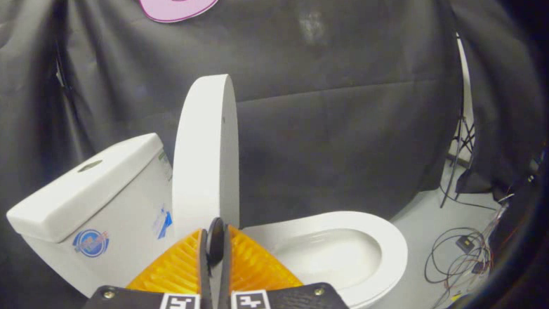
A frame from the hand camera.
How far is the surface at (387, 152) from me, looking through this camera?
Depth: 77.8cm.
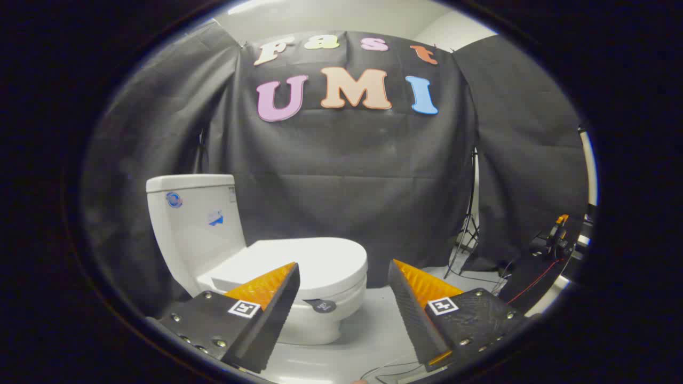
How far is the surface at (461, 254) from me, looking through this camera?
Depth: 113.1cm.
